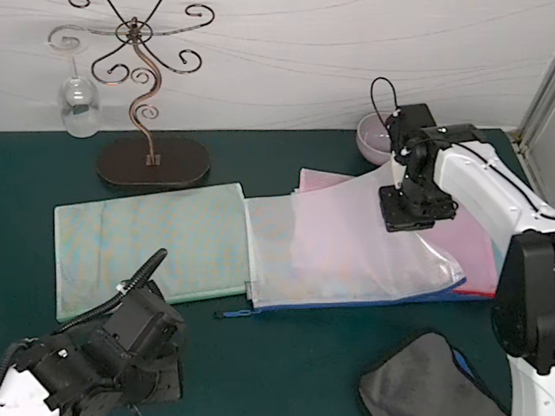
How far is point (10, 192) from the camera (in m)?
1.155
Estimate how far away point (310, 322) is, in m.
1.000
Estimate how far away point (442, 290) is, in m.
0.941
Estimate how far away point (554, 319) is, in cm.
58.4
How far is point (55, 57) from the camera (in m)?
0.903
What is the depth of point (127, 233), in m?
1.099
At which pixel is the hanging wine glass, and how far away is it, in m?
(79, 98), 0.980 m
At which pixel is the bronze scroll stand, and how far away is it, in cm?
(146, 161), 117.7 cm
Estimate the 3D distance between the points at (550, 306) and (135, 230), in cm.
69.2
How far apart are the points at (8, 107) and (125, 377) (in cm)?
73.9
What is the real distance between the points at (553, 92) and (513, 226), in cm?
68.3
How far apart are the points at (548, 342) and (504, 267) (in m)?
0.079
